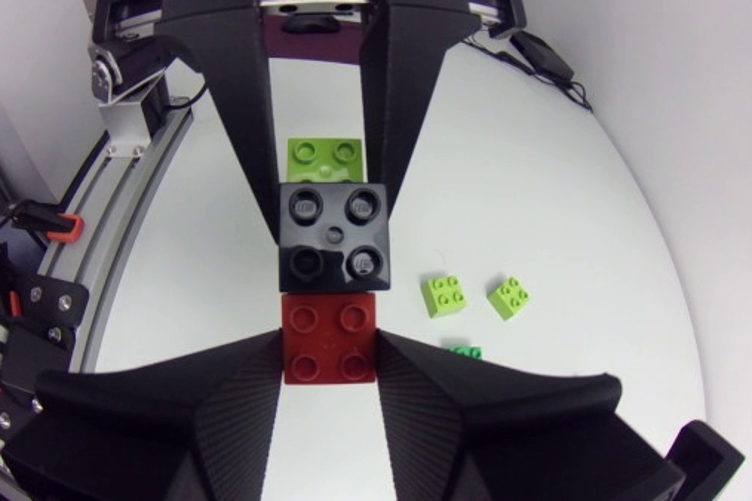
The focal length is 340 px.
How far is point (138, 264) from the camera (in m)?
0.288
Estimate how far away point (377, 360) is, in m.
0.102
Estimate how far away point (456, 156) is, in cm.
42.9
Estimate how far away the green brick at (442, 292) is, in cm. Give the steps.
Actual size ≈ 3.4 cm
Edges: (438, 278), (449, 314)
Apparent size = √((449 − 438)² + (314 − 278)²) = 38 px
Distance from the camera = focal length × actual size / apparent size = 340 × 3.4 / 38 = 30.4 cm
